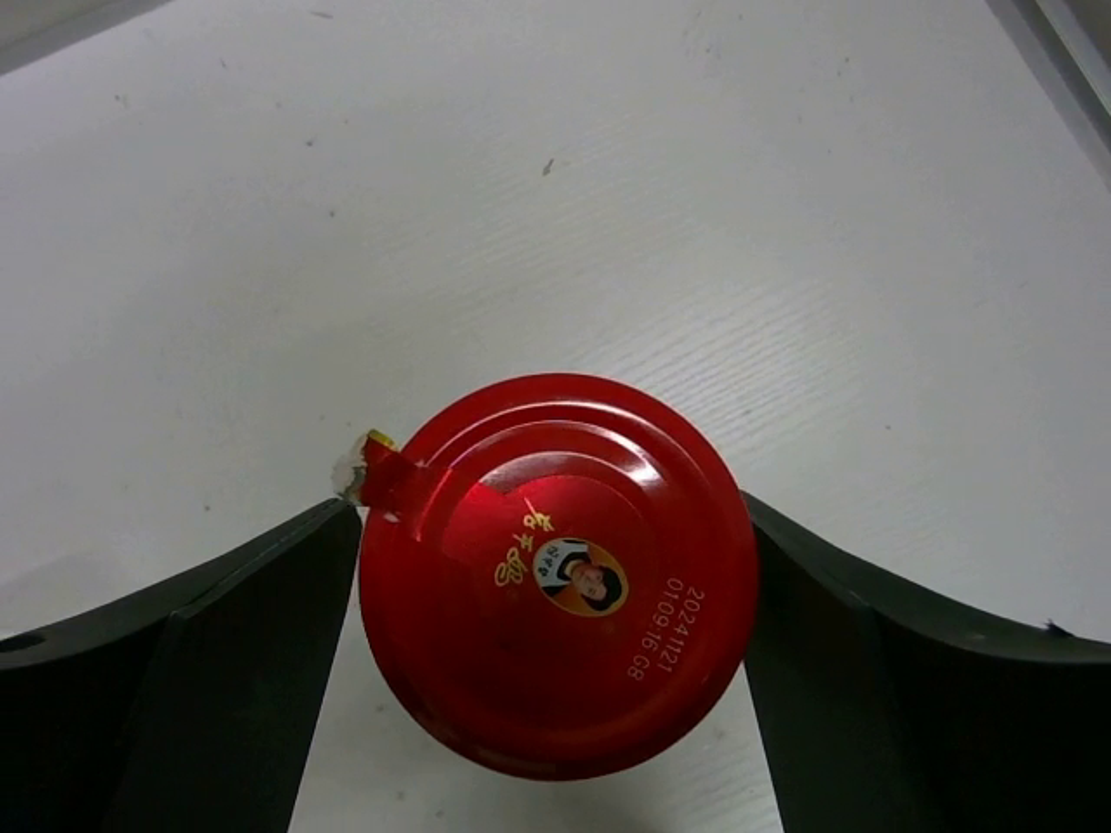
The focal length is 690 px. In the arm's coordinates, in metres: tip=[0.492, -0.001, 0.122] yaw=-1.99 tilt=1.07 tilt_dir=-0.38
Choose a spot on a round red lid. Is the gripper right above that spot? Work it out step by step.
Round red lid: at (558, 573)
Where the gripper would land: (535, 510)
Gap right in the picture ~ 0.008 m
Gap up in the picture ~ -0.013 m
Picture right, in the arm's axes = (cos(yaw), sin(yaw)) = (cos(-1.99), sin(-1.99)) = (-0.407, -0.913)
Picture up, in the arm's axes = (-sin(yaw), cos(yaw)) = (0.913, -0.407)
Move = gap right * picture right + gap up * picture up = 0.008 * (-0.407, -0.913) + (-0.013) * (0.913, -0.407) = (-0.015, -0.002) m
Goal = tip + move = (0.492, -0.001) + (-0.015, -0.002) = (0.477, -0.003) m
Distance to move = sqrt((-0.015)**2 + (-0.002)**2) = 0.015 m
Lined up (within 0.02 m)? 0.015 < 0.02, so yes
